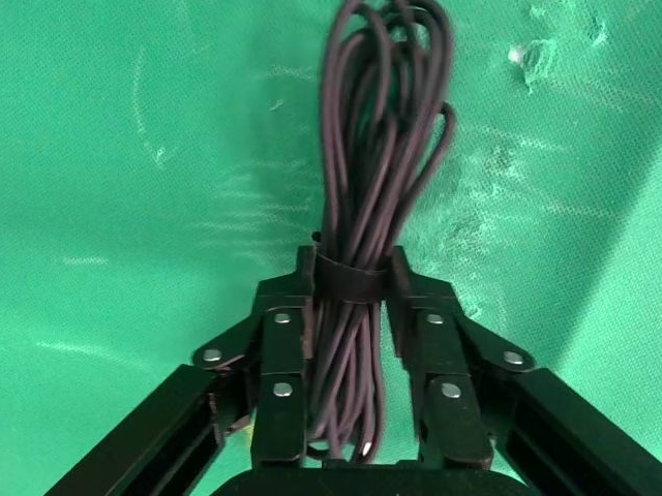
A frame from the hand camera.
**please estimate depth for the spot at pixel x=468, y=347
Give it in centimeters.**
11.4 cm, roughly.

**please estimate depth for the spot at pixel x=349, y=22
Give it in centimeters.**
15.0 cm, roughly.

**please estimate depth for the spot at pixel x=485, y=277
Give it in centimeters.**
17.4 cm, roughly.

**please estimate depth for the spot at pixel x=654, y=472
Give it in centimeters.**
7.7 cm, roughly.

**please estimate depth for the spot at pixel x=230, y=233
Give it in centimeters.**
17.5 cm, roughly.

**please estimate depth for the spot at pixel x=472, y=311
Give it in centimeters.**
17.8 cm, roughly.

